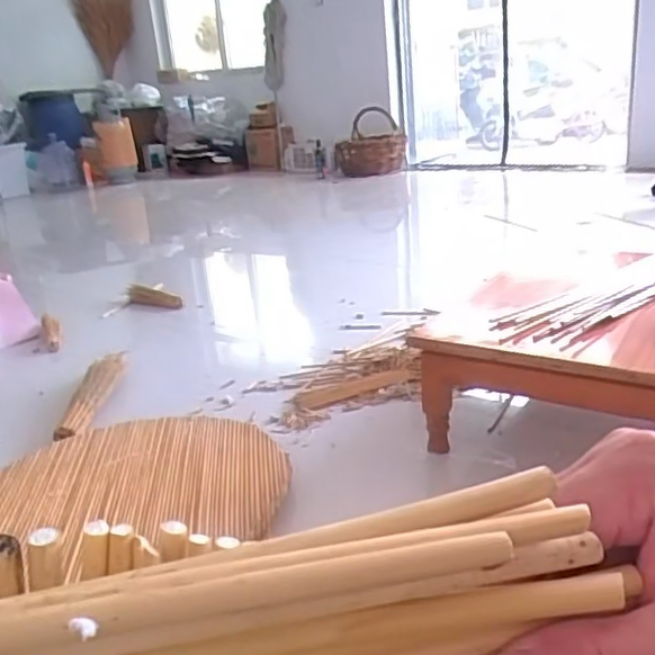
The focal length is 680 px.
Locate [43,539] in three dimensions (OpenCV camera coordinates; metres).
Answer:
(-0.069, 0.052, 0.166)

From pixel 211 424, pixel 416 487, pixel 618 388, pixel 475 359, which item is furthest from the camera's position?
pixel 211 424

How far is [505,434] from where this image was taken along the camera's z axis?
1236 millimetres

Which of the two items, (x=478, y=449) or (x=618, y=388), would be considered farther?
(x=478, y=449)

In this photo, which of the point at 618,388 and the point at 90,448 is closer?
the point at 618,388

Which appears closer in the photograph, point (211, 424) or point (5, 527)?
point (5, 527)

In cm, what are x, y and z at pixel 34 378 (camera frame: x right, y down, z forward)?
(-80.3, 14.0, 186.5)

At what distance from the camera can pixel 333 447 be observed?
4.124ft

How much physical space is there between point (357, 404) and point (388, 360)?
173mm

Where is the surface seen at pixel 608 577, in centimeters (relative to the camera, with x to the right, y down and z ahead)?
(7.4, 6.6, 17.9)

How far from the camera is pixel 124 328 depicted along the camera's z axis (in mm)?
2009

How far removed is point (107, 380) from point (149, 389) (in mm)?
482

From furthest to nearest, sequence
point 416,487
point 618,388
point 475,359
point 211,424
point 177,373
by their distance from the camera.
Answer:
point 177,373 → point 211,424 → point 416,487 → point 475,359 → point 618,388

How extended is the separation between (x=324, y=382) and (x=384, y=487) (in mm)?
380

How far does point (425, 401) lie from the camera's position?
1.17 meters

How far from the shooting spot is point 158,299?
2.09 metres

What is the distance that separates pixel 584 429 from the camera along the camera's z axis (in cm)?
124.7

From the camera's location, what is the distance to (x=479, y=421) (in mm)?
1418

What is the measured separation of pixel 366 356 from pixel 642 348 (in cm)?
69.0

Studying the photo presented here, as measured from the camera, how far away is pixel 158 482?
1.15 metres

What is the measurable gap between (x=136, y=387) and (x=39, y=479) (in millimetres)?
802

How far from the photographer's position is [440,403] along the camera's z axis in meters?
1.17

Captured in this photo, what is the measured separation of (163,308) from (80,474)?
93.3 centimetres
